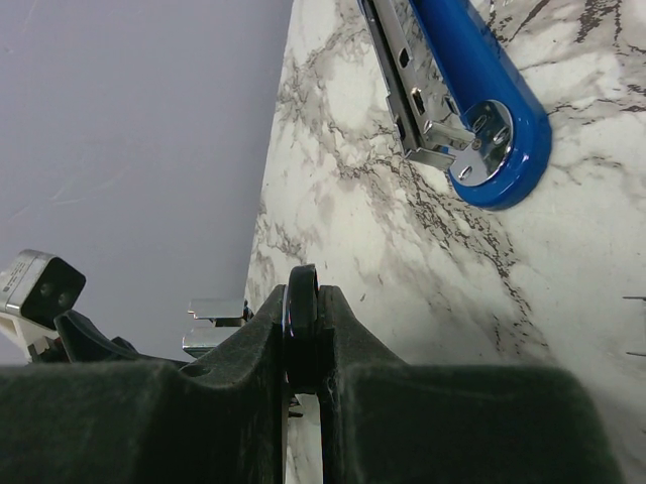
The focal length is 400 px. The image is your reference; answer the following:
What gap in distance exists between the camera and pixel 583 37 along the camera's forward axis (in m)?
0.109

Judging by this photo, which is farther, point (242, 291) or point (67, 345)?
point (242, 291)

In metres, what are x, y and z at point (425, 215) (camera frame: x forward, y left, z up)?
(0.169, -0.043, 0.012)

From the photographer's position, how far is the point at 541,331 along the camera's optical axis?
0.113 metres

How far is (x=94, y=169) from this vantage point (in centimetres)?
42.5

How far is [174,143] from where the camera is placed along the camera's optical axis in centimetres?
44.2

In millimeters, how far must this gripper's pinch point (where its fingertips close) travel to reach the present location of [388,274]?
57

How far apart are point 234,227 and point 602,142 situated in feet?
1.428

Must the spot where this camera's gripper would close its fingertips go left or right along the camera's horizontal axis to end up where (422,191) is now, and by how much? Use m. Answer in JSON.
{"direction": "right", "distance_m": 0.049}

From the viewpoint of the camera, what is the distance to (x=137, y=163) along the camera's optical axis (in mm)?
437

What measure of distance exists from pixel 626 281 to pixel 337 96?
0.716ft

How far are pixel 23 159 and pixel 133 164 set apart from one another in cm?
10.2

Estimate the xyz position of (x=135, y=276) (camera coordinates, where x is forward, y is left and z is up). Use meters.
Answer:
(0.476, 0.228, -0.040)

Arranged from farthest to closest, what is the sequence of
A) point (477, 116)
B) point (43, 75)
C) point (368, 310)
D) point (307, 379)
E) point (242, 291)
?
point (242, 291), point (43, 75), point (368, 310), point (477, 116), point (307, 379)

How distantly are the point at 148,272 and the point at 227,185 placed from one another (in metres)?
0.143

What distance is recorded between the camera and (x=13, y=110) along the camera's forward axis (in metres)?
0.385

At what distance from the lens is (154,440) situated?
0.102 feet

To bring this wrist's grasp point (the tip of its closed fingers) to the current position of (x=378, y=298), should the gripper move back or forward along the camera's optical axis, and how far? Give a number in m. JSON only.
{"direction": "forward", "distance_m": 0.049}

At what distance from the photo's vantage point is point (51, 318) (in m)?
0.254

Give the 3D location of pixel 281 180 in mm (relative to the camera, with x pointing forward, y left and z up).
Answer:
(383, 42, 60)

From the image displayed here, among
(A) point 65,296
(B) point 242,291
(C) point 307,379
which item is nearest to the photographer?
(C) point 307,379

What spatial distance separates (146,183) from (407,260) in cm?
36.6

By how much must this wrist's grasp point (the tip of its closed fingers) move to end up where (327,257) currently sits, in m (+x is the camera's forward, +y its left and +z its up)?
(0.112, -0.009, 0.009)

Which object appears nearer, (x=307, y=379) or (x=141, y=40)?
(x=307, y=379)

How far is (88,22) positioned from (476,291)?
441 mm

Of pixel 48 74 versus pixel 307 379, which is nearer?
pixel 307 379

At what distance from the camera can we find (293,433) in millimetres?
292
